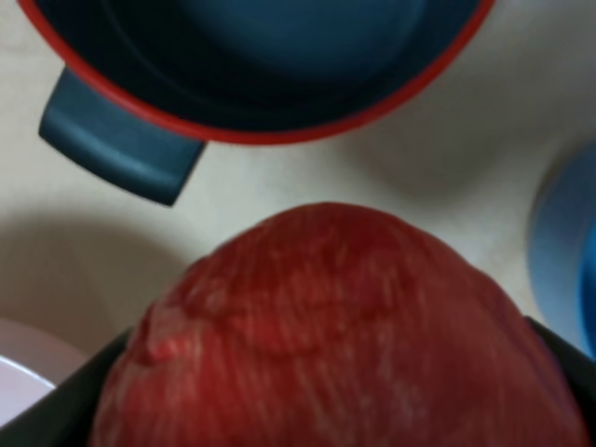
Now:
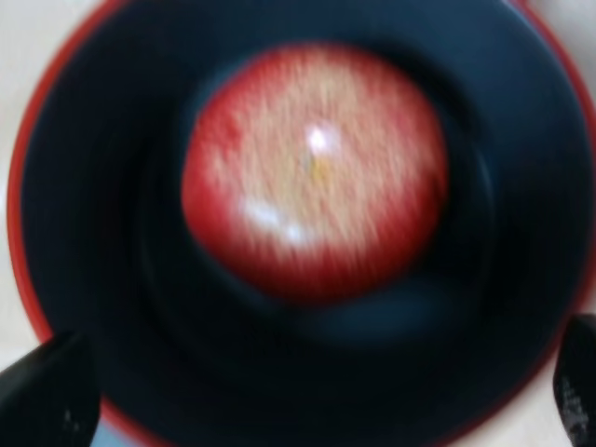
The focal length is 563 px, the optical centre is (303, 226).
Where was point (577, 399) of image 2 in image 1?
on the gripper
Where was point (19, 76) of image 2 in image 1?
out of view
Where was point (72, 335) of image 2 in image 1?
on the gripper
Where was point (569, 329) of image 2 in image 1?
on the gripper
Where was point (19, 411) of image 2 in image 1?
on the gripper
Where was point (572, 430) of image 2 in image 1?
on the gripper
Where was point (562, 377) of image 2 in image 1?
on the gripper
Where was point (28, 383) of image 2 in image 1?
on the gripper
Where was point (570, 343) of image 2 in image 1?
on the gripper
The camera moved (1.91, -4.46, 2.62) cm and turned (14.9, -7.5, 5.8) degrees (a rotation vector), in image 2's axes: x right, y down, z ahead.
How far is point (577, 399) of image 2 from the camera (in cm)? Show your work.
Match in image 1: it moves with the camera, so can't triangulate
Estimated depth ≈ 11.3 cm
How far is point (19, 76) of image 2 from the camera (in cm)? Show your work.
Match in image 1: out of view, so can't triangulate
Estimated depth ≈ 22.2 cm
